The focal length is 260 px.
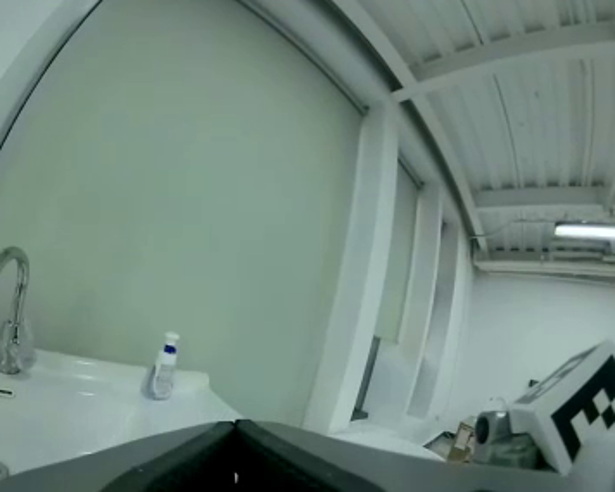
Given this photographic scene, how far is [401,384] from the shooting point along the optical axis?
1.762m

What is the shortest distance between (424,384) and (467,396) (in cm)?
112.9

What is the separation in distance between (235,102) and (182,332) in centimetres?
87.1

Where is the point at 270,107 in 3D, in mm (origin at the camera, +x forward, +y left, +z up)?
(1090, 133, 592)

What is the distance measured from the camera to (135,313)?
60.6cm

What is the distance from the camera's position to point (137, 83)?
676 millimetres

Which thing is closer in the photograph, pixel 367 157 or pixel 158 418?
pixel 158 418

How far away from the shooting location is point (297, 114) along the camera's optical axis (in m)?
1.217

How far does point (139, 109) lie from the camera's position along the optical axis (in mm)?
675

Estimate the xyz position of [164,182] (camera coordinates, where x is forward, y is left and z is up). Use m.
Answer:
(0.721, 0.417, 0.212)

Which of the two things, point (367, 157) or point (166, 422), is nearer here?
point (166, 422)

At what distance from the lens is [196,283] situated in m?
0.764

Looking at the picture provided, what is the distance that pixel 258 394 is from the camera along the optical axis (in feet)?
2.989

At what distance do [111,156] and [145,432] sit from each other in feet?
2.348

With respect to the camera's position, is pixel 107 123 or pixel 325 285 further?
pixel 325 285

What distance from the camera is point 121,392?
397mm

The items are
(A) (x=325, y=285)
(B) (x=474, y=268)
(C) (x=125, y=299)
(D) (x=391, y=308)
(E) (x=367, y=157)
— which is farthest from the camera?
(B) (x=474, y=268)

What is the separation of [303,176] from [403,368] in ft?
4.975

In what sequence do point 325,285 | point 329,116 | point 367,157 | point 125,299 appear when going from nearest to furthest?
point 125,299 → point 325,285 → point 329,116 → point 367,157

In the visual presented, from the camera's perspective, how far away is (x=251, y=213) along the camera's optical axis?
0.957 metres

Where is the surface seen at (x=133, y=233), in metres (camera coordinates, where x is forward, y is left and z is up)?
(0.633, 0.478, 0.054)

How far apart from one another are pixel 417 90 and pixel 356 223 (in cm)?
98.7

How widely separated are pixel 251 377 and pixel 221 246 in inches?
20.23
